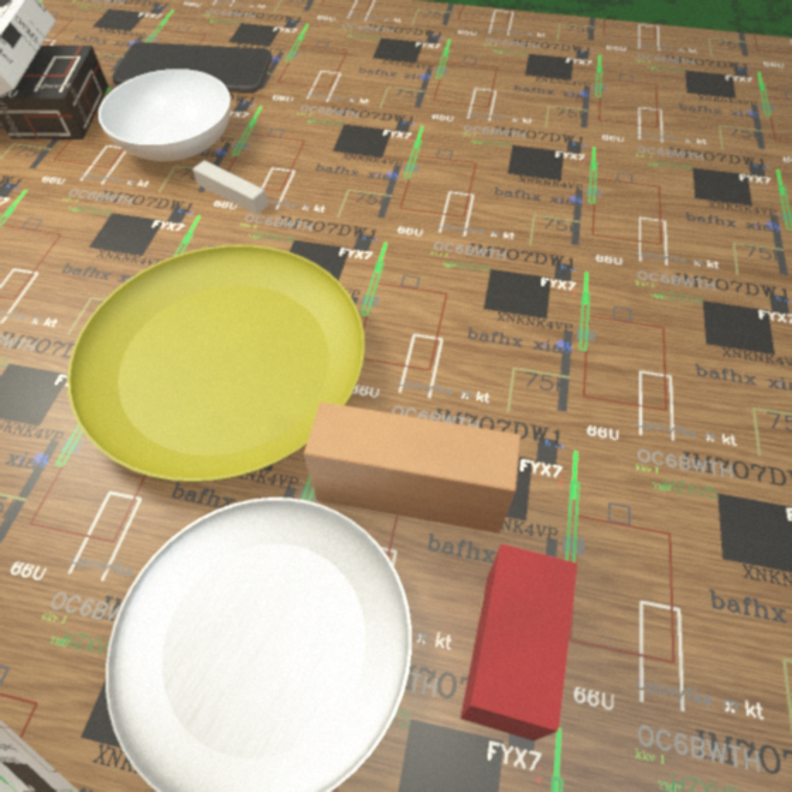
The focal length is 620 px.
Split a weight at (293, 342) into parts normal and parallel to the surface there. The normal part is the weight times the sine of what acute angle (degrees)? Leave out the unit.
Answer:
90
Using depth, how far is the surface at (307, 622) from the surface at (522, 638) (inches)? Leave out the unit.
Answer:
5.0
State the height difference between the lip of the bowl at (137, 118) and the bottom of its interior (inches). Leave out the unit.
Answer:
1.4
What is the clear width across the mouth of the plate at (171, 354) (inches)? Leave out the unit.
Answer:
8.0
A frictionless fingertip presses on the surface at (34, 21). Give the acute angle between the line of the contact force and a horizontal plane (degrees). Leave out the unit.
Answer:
23
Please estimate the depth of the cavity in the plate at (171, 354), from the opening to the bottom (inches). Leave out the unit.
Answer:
0.7
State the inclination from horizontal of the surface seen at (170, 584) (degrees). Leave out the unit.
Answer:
18
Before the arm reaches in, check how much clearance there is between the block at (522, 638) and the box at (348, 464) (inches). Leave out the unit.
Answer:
1.1
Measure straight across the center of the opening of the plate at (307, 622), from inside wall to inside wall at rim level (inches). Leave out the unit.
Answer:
6.4
